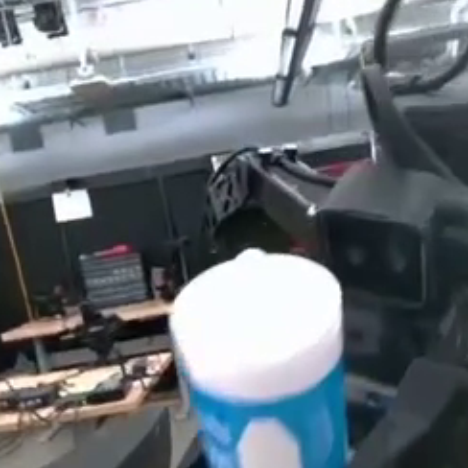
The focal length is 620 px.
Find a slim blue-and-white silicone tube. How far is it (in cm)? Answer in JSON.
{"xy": [259, 305], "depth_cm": 16.9}
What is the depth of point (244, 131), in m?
4.69
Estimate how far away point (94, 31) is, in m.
4.01
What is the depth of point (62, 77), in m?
4.44
